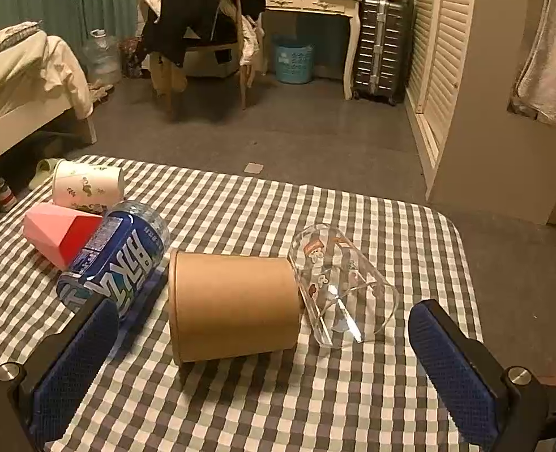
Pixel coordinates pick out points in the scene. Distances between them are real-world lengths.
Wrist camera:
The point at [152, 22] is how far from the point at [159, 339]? 1.794 m.
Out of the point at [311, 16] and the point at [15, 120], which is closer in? The point at [15, 120].
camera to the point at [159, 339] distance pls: 0.274 m.
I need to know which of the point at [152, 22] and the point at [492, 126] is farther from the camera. The point at [152, 22].
